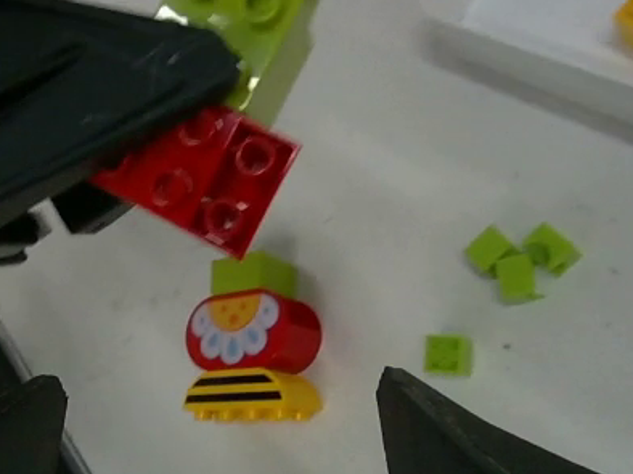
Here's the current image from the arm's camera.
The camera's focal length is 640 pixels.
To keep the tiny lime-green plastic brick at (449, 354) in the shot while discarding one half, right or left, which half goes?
left
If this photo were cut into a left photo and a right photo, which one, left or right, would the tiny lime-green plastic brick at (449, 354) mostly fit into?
right
